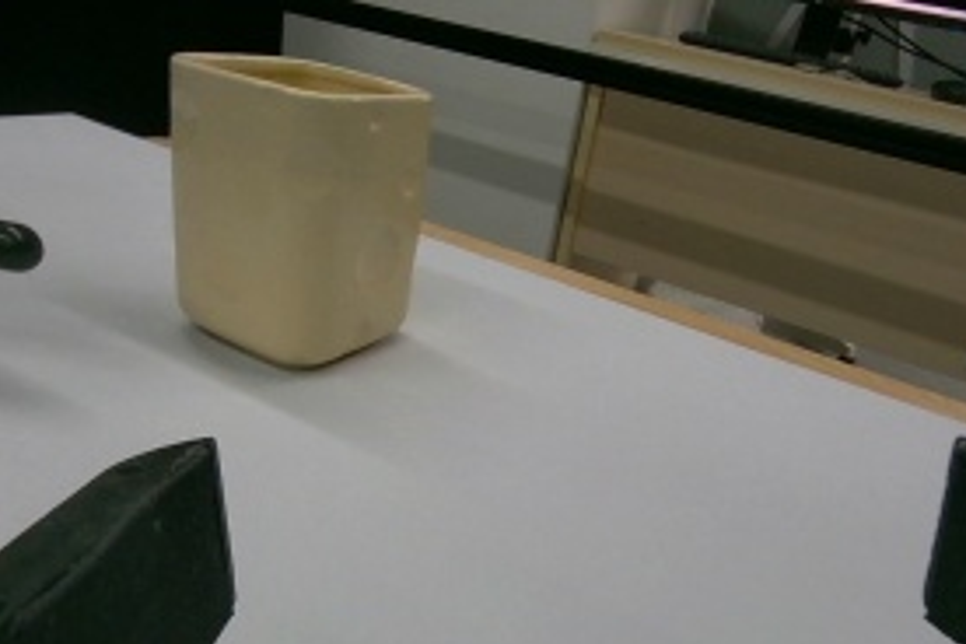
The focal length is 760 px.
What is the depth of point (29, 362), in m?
0.284
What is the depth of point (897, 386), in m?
0.472
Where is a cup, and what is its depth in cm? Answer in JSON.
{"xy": [299, 134], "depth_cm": 26.2}
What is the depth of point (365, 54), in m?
1.621
